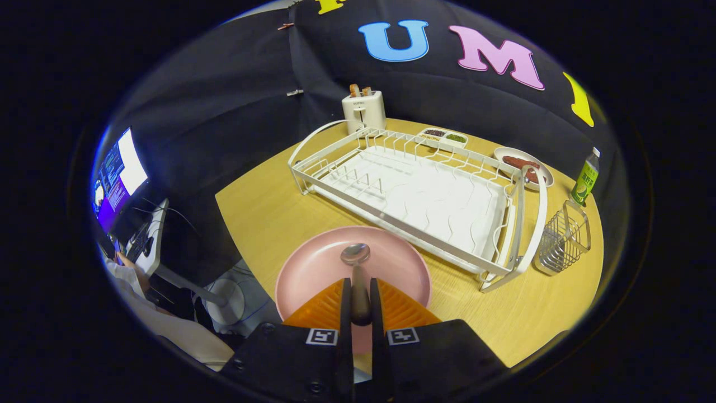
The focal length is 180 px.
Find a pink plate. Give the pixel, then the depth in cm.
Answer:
[313, 268], 23.4 cm

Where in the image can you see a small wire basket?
(564, 238)

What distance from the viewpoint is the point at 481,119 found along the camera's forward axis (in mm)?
516

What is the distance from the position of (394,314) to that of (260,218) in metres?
0.36

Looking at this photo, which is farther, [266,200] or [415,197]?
[266,200]

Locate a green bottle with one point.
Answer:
(585,178)

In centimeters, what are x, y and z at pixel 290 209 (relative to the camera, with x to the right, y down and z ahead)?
(-14.9, 0.1, 36.4)

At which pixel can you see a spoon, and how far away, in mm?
[355, 254], 235 mm

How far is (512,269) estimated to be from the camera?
0.12 metres

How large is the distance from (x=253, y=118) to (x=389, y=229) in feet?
3.07

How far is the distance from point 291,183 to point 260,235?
0.18 m

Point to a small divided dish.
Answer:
(443, 136)

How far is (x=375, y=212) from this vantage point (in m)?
0.24

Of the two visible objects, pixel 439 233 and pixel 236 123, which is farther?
pixel 236 123

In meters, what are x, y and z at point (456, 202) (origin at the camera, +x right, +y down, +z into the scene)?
(0.171, -0.013, 0.299)

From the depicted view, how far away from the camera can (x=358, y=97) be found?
50.0 cm

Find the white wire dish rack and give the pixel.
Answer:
(414, 193)

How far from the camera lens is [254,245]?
299mm

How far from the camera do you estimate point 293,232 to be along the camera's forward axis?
313 millimetres

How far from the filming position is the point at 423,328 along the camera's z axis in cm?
6.4

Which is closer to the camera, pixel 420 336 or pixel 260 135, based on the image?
pixel 420 336

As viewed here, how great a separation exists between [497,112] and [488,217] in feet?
1.81

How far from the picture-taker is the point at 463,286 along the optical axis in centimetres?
19.1
